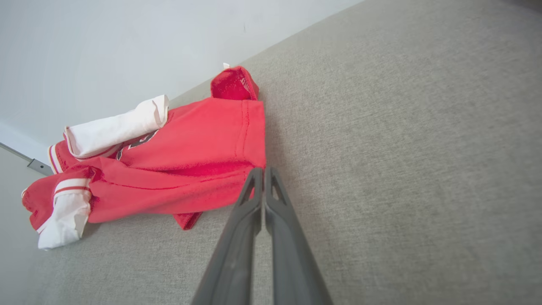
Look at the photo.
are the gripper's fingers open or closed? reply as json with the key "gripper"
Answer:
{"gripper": "closed"}
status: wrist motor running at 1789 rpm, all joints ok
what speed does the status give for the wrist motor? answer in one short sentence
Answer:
the wrist motor is running at 1789 rpm.
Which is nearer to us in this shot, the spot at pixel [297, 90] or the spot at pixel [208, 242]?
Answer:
The spot at pixel [208, 242]
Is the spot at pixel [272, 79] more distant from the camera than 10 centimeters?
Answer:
Yes
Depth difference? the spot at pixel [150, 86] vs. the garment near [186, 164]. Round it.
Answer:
46 centimeters
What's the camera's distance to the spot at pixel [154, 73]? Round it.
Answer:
59 centimeters
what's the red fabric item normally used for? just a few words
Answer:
wearing as clothing
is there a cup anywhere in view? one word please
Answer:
no
